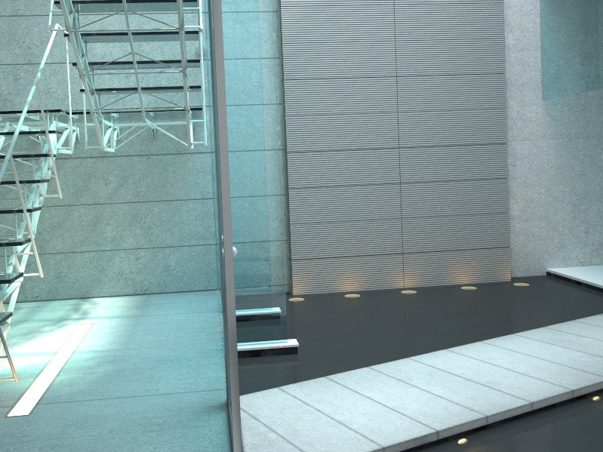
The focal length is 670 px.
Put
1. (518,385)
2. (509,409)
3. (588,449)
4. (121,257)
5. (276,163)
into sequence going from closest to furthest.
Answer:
(588,449) < (509,409) < (518,385) < (276,163) < (121,257)

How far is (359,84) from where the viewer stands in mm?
5770

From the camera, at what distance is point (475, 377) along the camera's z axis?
132 inches

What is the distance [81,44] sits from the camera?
404 centimetres

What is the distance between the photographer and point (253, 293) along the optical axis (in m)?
4.06

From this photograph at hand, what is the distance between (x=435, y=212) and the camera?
19.6 ft

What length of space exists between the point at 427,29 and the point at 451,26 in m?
0.22

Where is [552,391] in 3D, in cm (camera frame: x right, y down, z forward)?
(114, 75, 313)

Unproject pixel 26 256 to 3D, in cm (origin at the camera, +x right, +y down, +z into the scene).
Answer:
(-160, 18, 385)

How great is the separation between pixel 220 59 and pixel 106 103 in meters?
3.80

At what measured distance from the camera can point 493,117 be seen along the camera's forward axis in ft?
19.6

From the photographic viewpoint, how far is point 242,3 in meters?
3.89

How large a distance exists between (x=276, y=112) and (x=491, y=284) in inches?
117

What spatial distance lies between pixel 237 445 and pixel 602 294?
4095 mm

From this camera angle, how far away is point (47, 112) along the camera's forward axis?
14.8ft

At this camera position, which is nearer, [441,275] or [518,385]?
[518,385]

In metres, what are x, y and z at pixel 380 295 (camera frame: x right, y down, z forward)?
(0.67, 0.58, 5.71)

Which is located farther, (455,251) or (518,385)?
(455,251)

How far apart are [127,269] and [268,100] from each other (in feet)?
8.21

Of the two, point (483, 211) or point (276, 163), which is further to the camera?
point (483, 211)

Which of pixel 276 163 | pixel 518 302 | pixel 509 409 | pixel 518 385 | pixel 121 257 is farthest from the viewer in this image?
pixel 121 257

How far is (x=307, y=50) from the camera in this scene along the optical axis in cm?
567

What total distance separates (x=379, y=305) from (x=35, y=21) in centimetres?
370
